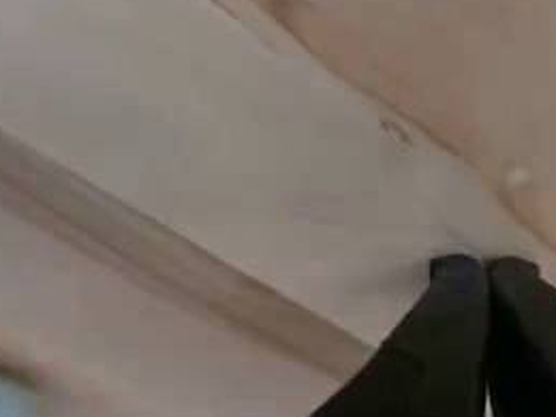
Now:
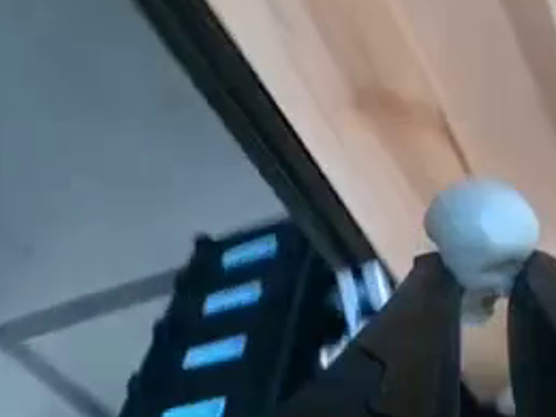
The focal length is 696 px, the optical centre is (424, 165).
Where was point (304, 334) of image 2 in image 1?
out of view
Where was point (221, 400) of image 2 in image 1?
out of view
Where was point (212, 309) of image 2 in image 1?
out of view
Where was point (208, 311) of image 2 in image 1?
out of view
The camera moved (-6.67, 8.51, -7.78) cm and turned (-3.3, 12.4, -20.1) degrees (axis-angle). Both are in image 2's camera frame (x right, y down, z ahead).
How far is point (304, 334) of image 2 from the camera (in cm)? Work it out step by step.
In image 1: out of view, so can't triangulate
Estimated depth: about 40.6 cm
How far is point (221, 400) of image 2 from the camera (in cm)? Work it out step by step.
In image 1: out of view, so can't triangulate
Estimated depth: about 39.4 cm
